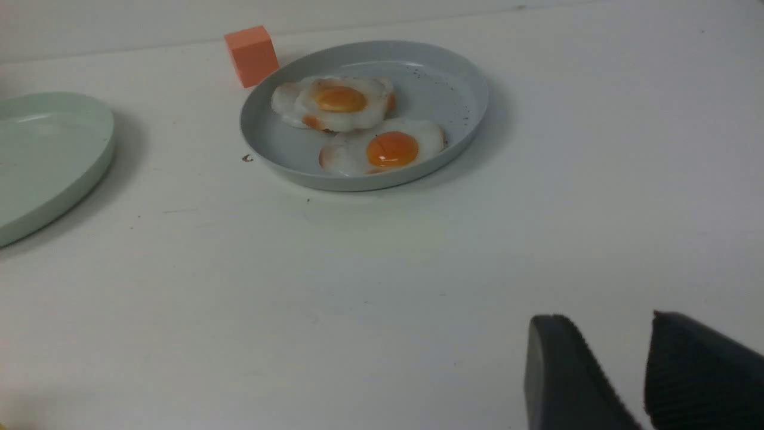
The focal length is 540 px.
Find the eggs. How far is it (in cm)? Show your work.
Location: (382, 149)
Opposite edges: (320, 163), (441, 131)
Size in the image = √((441 − 320)² + (163 − 131)²) = 125 px
Actual size ≈ 9.1 cm
Distance = focal length × actual size / size in the image = 540 × 9.1 / 125 = 39.3 cm
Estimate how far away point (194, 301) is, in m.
0.313
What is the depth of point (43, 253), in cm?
35.4
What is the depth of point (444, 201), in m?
0.353
